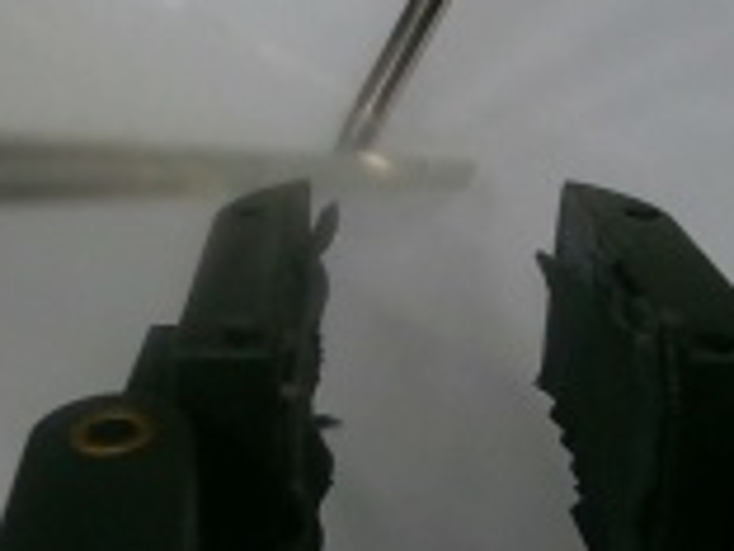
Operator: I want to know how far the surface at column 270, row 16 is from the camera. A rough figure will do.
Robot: about 0.19 meters
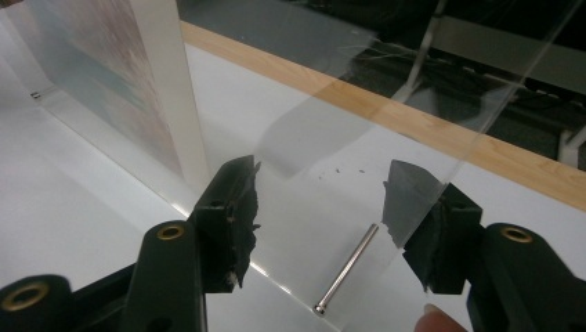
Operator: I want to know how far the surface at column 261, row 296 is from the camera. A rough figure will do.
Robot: about 0.18 meters
